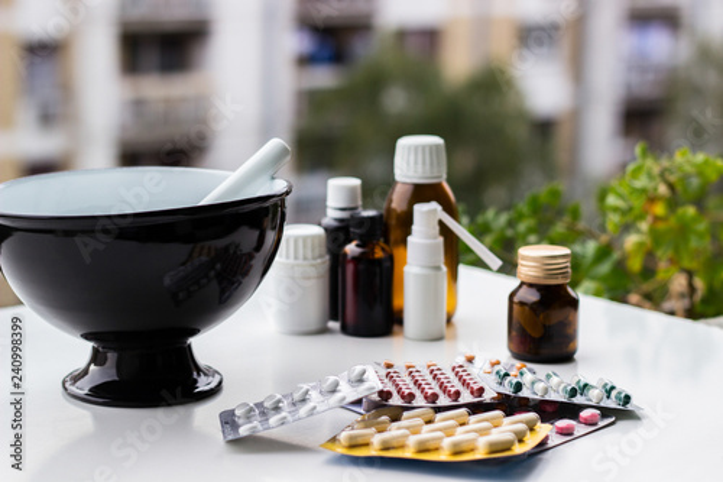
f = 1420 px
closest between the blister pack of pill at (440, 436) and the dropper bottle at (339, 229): blister pack of pill
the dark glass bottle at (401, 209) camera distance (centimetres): 91
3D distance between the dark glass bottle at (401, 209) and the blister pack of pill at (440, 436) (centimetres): 22
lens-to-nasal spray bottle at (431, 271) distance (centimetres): 89
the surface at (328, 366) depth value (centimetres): 86
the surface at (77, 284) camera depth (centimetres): 76
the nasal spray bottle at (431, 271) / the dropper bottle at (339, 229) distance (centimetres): 8
